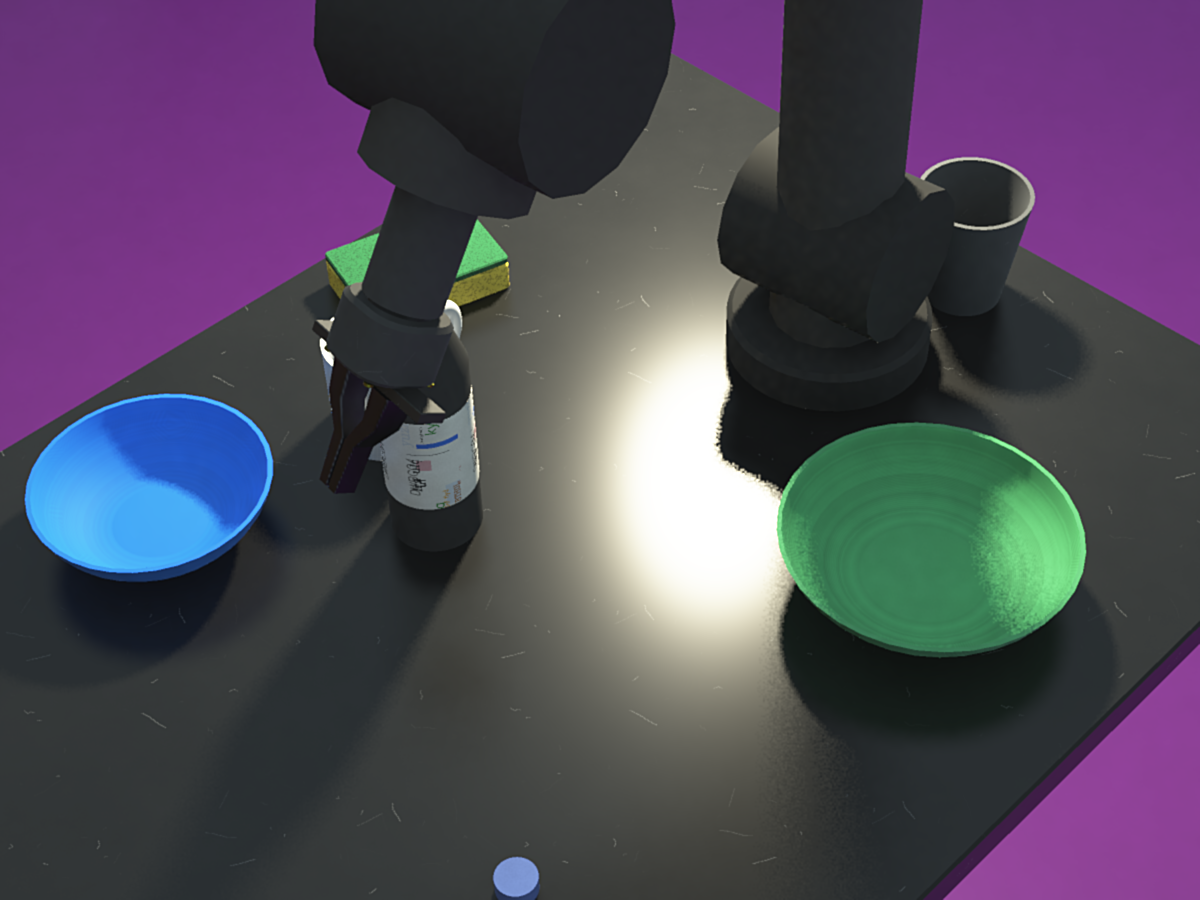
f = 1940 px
Check whether the cup near (979, 249) lies at a greater depth than the cap near (516, 880).
[A] No
[B] Yes
[B] Yes
camera to the bowl near (930, 539) distance pls
[A] 2.2 m
[B] 0.7 m
[C] 1.2 m
[C] 1.2 m
The surface at (882, 704) is how far from the camera?
[A] 2.0 m
[B] 1.2 m
[B] 1.2 m
What distance separates the surface at (84, 517) from the camera?
[A] 2.7 m
[B] 1.3 m
[B] 1.3 m
